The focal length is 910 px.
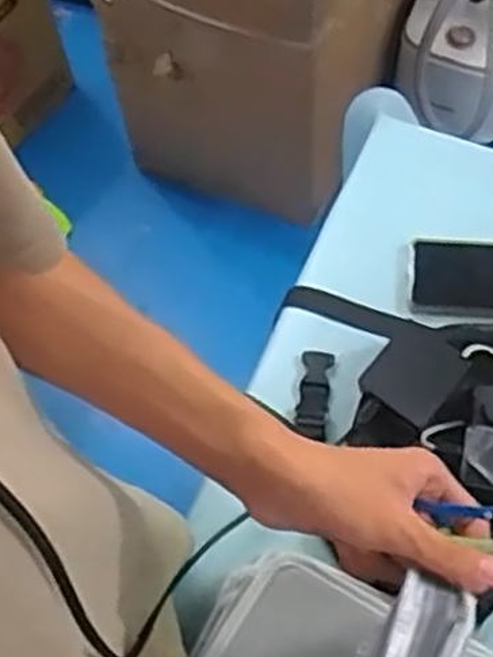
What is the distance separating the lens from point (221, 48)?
1.413 m

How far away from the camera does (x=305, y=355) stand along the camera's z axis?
0.842 m

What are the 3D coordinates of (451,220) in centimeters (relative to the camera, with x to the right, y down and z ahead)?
(20.5, -10.8, 89.3)

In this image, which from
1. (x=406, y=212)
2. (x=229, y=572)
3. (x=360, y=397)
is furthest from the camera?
(x=406, y=212)

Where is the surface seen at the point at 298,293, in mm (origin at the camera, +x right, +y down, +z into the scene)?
(52, -35, 884)

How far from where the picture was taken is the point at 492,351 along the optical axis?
81.2 centimetres

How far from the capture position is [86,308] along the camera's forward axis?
49.4cm

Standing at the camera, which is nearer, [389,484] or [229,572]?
[389,484]

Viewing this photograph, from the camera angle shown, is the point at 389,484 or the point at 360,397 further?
the point at 360,397

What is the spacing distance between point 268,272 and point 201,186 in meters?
0.220

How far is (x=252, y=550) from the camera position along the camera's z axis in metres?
0.748

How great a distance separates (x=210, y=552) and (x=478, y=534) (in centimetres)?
29.1

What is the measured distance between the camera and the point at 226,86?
1.498 metres

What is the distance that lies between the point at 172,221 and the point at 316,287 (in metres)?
0.948

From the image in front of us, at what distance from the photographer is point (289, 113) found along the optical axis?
1.503m

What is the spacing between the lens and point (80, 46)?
1981mm

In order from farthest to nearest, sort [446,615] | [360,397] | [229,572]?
[360,397] → [229,572] → [446,615]

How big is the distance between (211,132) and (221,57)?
0.757 ft

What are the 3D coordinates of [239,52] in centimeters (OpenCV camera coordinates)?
(-1.1, -43.1, 140.4)

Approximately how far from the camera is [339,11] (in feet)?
4.494

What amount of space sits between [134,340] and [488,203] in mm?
530

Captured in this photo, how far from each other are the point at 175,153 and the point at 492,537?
4.419 ft

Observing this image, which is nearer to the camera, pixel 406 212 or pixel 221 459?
pixel 221 459
